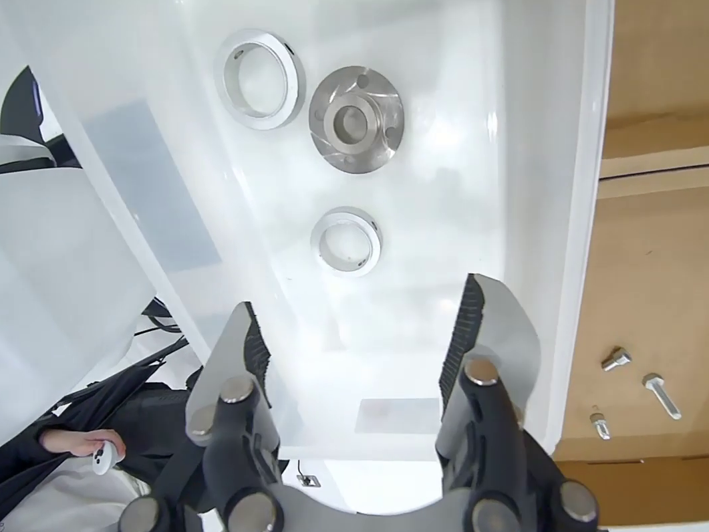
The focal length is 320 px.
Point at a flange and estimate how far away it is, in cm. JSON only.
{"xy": [381, 112], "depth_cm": 17.4}
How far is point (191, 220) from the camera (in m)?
0.186
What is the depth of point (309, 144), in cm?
20.1
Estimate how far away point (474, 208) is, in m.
0.205
